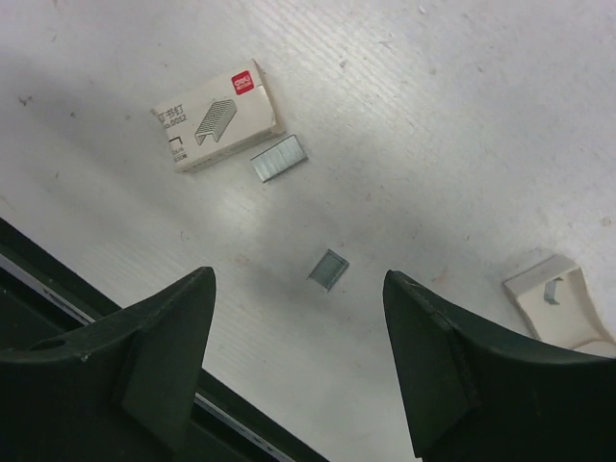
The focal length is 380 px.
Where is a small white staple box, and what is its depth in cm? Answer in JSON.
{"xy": [216, 115], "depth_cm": 16.3}
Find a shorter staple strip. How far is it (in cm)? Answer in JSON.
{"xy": [328, 269], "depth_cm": 19.1}
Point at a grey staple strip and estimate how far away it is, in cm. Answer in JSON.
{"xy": [279, 159], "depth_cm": 18.0}
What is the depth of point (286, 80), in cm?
17.3
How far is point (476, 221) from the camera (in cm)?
17.8
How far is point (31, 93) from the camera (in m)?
0.19
